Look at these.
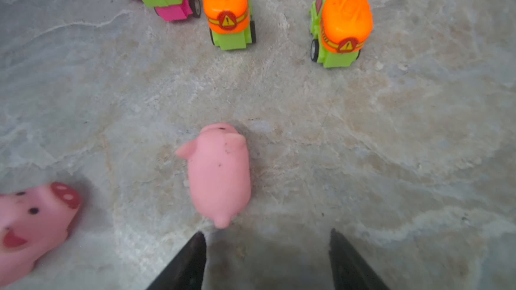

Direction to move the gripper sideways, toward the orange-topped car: right.
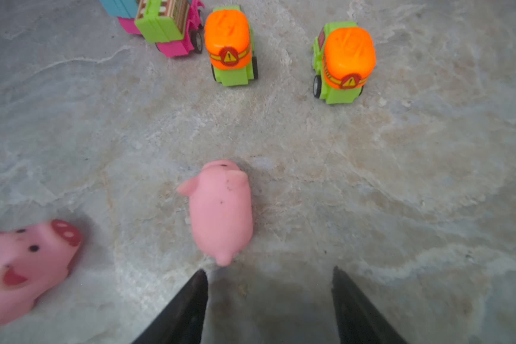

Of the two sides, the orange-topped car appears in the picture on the right.
